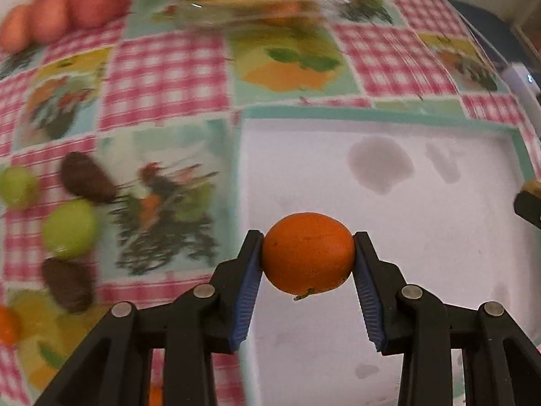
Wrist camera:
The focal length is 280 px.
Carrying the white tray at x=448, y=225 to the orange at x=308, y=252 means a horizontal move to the left in the frame.
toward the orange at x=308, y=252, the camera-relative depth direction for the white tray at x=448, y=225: closer
